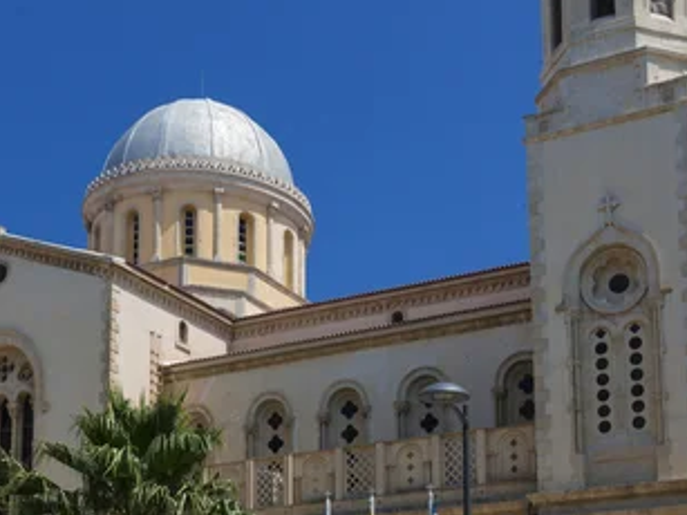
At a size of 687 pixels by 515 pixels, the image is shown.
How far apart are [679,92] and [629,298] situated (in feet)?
13.3

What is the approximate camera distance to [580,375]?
103 ft

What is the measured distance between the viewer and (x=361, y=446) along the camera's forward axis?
34.4 meters

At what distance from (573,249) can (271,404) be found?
29.8ft

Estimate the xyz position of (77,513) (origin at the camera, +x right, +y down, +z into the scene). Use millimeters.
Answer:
(-4606, 4440, 28258)

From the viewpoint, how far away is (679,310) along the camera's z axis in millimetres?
30847

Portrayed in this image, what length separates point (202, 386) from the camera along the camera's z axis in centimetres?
3880

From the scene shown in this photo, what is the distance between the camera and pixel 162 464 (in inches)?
1111

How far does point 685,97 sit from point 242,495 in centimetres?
1262

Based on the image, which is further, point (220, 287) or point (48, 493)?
point (220, 287)

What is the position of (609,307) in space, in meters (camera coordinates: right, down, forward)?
(5.05, 0.95, 31.67)

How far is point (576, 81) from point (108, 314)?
11.9m

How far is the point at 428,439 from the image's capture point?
33583 mm

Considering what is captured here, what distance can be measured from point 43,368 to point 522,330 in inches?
454

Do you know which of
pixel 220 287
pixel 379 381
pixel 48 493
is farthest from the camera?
pixel 220 287

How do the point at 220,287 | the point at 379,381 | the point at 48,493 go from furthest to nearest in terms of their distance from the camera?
the point at 220,287
the point at 379,381
the point at 48,493

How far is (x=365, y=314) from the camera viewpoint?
4005 centimetres

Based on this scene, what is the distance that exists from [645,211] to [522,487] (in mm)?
5781

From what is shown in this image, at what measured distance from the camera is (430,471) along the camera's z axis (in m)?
33.4

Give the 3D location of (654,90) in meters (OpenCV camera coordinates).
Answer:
(6.01, -3.23, 32.21)

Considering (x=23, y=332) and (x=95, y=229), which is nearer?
(x=23, y=332)

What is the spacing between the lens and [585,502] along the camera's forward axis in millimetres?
30465

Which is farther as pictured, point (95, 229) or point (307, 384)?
point (95, 229)
